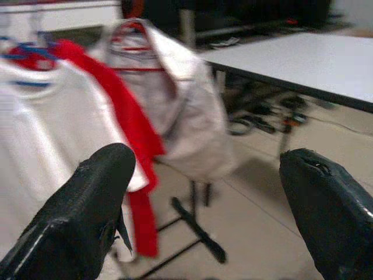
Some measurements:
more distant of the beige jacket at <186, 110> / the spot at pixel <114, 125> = beige jacket at <186, 110>
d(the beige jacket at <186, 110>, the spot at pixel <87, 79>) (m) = 0.252
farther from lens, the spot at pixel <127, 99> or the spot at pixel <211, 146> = spot at pixel <211, 146>
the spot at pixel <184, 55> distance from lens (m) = 0.518
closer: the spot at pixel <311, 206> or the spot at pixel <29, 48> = spot at pixel <311, 206>
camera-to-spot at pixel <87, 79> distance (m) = 0.420
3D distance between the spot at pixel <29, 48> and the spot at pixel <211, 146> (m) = 0.466
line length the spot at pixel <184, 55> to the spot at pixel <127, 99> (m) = 0.163
